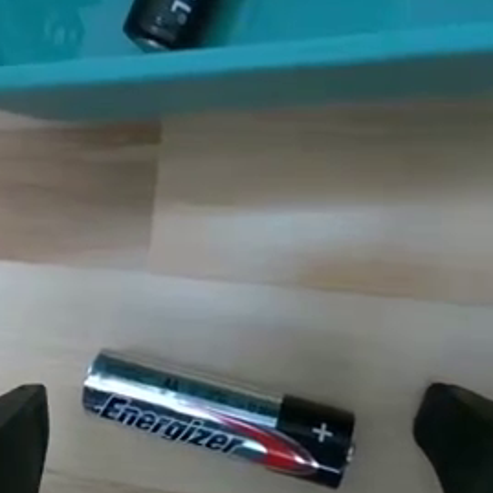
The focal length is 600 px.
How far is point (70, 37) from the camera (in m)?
0.11
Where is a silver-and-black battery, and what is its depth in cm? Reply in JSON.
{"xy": [275, 429], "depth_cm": 9.8}
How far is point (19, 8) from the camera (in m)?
0.11
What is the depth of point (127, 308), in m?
0.11
